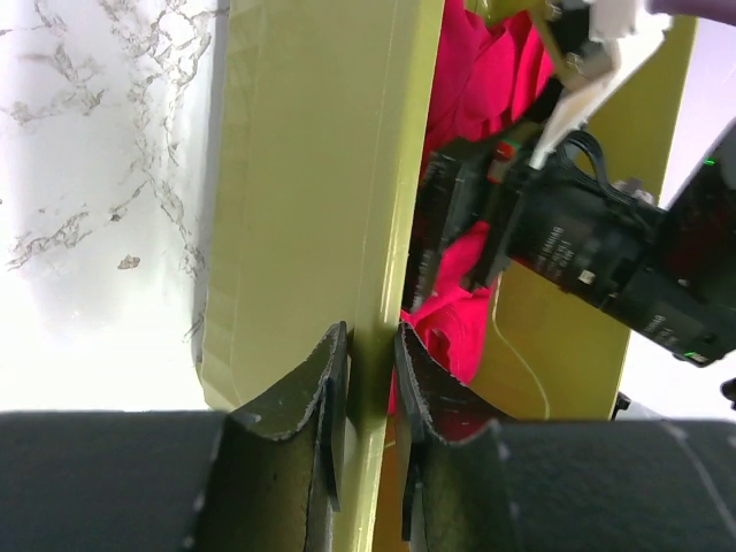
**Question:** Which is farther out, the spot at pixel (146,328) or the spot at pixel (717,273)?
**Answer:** spot at pixel (146,328)

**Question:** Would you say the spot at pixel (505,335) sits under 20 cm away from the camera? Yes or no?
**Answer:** no

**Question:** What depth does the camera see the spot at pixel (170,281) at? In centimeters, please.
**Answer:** 25

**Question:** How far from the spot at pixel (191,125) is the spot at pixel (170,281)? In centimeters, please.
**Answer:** 9

